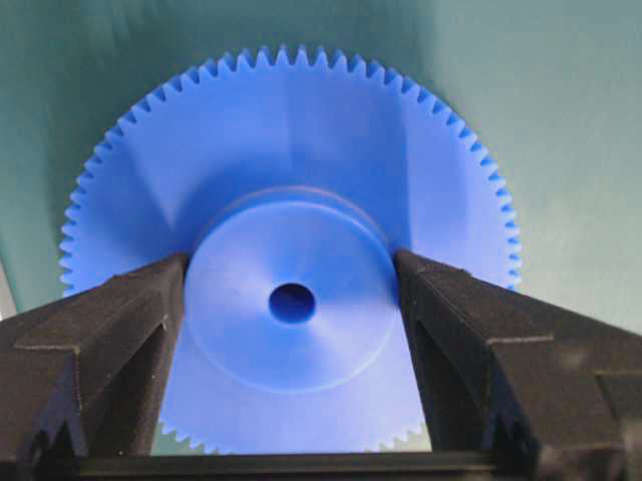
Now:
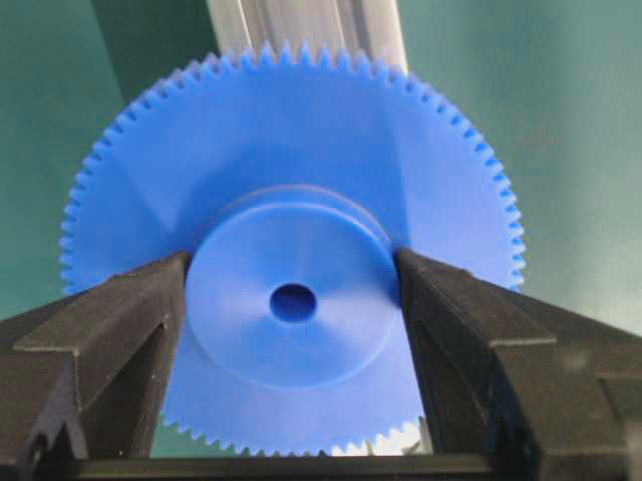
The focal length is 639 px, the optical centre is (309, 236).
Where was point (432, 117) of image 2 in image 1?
moved
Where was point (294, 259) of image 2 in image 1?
moved
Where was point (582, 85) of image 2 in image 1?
out of view
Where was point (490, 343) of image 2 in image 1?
on the gripper
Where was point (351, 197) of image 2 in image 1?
moved
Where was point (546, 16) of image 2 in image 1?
out of view
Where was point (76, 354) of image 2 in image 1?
on the gripper
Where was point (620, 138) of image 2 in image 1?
out of view
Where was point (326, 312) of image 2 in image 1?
moved
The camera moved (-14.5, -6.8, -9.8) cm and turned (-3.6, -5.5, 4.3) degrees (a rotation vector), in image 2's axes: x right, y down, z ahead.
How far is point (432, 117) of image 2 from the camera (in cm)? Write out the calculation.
In image 1: it moved, so can't triangulate
Estimated depth ~ 15.4 cm
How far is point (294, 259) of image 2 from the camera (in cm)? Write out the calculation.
In image 1: it moved, so can't triangulate
Estimated depth ~ 15.4 cm
